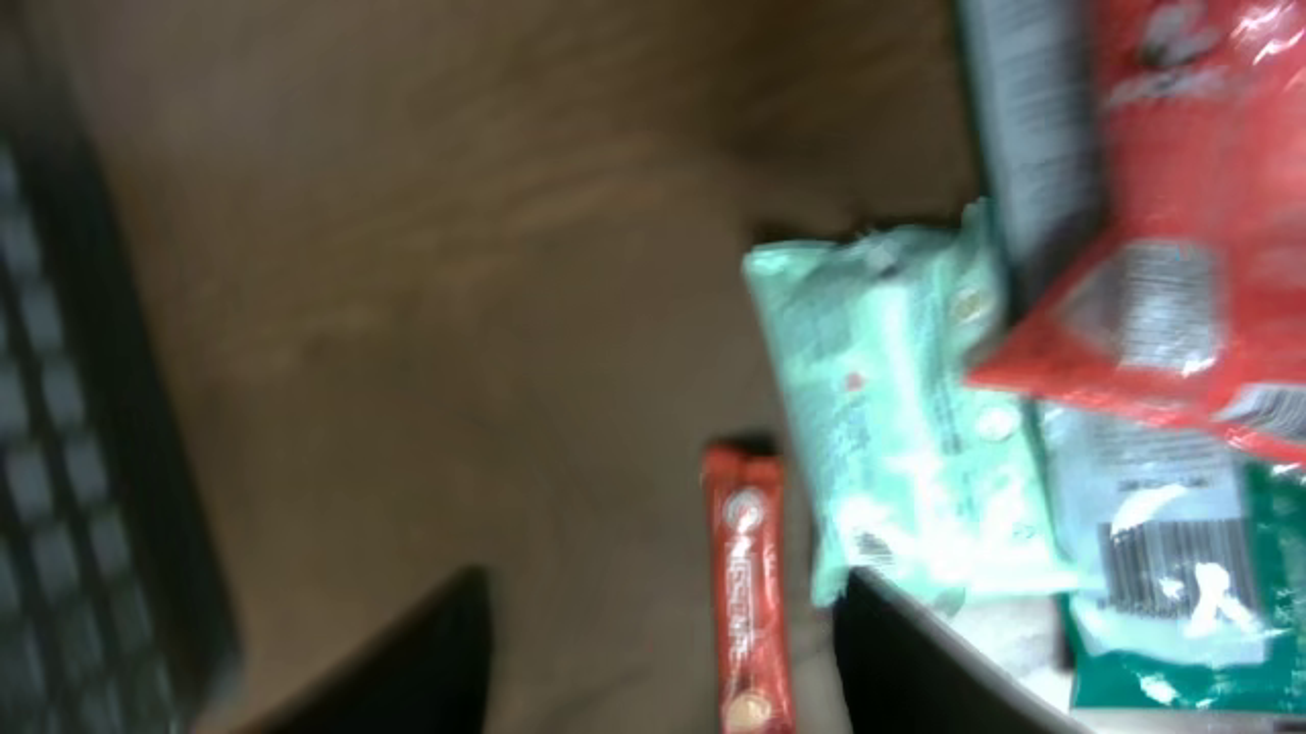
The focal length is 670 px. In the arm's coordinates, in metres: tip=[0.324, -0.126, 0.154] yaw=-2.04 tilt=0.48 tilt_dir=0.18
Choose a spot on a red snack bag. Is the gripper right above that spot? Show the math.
Red snack bag: pixel (741, 478)
Spot straight below the gripper: (785, 425)
Gap right in the picture ≈ -0.016 m
Gap up in the picture ≈ -0.020 m
Picture right, in the arm's axes = (cos(yaw), sin(yaw)) = (cos(-2.04), sin(-2.04)) = (-0.452, -0.892)
Picture up, in the arm's axes = (-sin(yaw), cos(yaw)) = (0.892, -0.452)
Move = gap right · picture right + gap up · picture up = -0.016 · (-0.452, -0.892) + (-0.020) · (0.892, -0.452) = (-0.011, 0.023) m
Goal = tip + move = (0.324, -0.126) + (-0.011, 0.023) = (0.313, -0.103) m
Distance to move = √((-0.011)² + 0.023²) = 0.025 m
Lined up (within 0.02 m)? 0.025 ≥ 0.02, so no
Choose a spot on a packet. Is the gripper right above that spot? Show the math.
Packet: pixel (882, 308)
Spot straight below the gripper: (785, 425)
Gap right in the picture ≈ 0.033 m
Gap up in the picture ≈ 0.044 m
Picture right, in the arm's axes = (cos(yaw), sin(yaw)) = (cos(-2.04), sin(-2.04)) = (-0.452, -0.892)
Picture up, in the arm's axes = (-sin(yaw), cos(yaw)) = (0.892, -0.452)
Move = gap right · picture right + gap up · picture up = 0.033 · (-0.452, -0.892) + 0.044 · (0.892, -0.452) = (0.024, -0.049) m
Goal = tip + move = (0.324, -0.126) + (0.024, -0.049) = (0.348, -0.175) m
Distance to move = √(0.024² + (-0.049)²) = 0.055 m
Lined up (within 0.02 m)? 0.055 ≥ 0.02, so no
